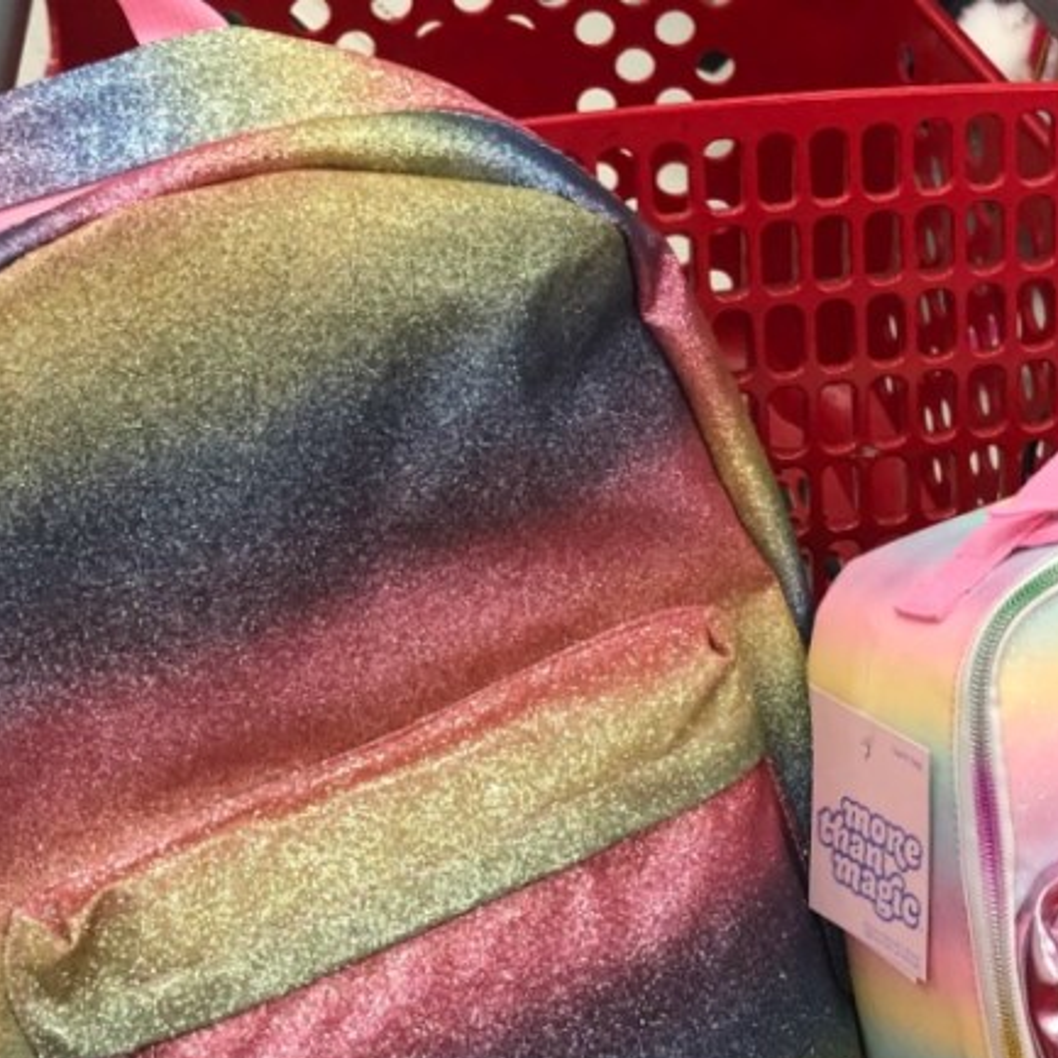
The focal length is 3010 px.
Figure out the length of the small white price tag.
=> 3.6 in.
